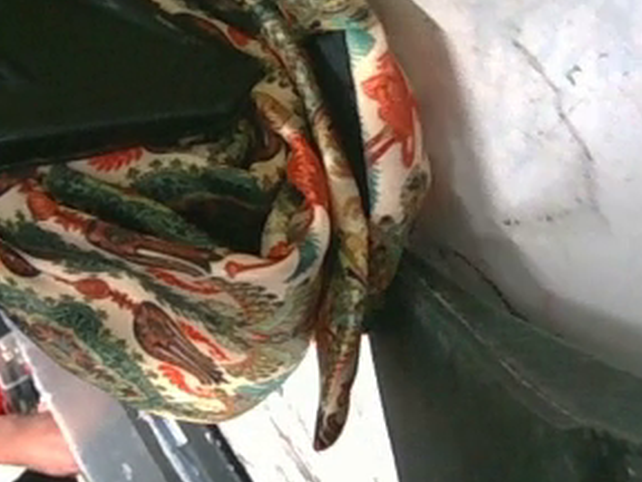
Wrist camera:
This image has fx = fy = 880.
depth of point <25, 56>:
12.8 cm.
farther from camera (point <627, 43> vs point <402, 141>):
Point <402, 141>.
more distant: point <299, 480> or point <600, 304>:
Point <299, 480>.
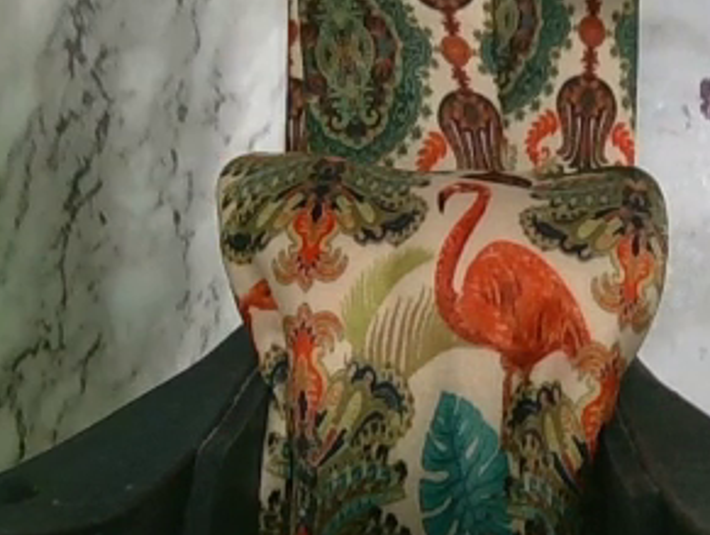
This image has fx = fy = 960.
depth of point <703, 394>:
17.2 cm.
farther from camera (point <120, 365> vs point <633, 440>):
Point <120, 365>.
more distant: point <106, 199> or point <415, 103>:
Point <106, 199>.
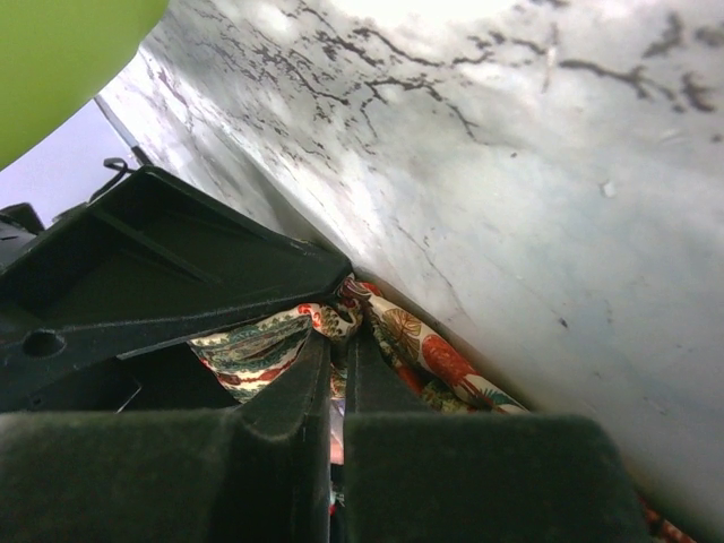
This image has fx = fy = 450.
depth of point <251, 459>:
4.4 cm.
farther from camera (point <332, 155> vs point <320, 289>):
Point <320, 289>.
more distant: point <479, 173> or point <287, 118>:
Point <287, 118>.
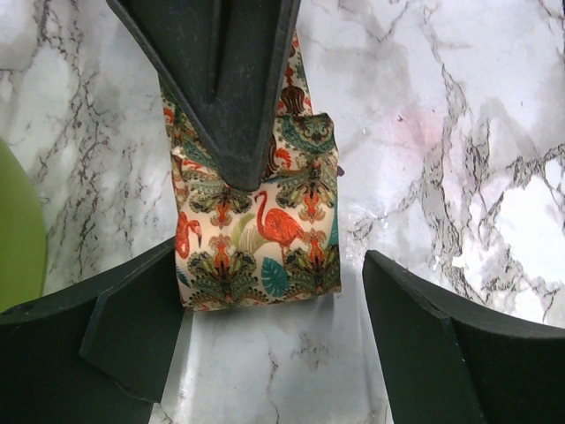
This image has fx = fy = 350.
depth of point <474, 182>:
18.3 cm.
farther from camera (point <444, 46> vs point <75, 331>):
Point <444, 46>.
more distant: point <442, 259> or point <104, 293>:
Point <442, 259>.
